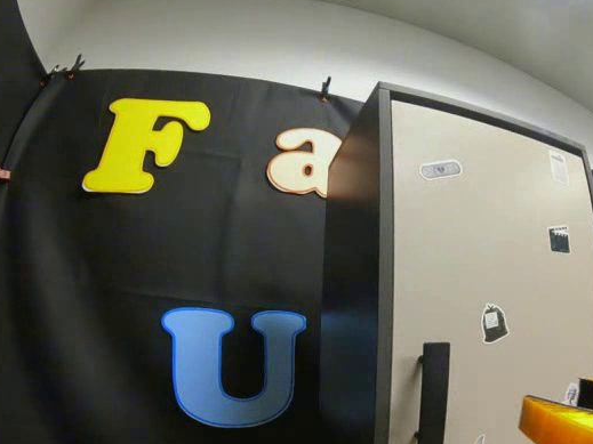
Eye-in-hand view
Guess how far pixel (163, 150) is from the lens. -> 87.8 centimeters or so.
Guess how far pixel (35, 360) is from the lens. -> 61.4 centimeters or so.
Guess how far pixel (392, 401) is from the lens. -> 32.8 centimeters or so.
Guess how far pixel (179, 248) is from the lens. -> 79.5 centimeters or so.
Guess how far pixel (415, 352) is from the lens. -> 35.2 centimeters or so.
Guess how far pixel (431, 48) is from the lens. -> 152.0 centimeters or so.
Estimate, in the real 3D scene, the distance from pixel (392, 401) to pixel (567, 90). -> Roughly 249.0 centimeters.
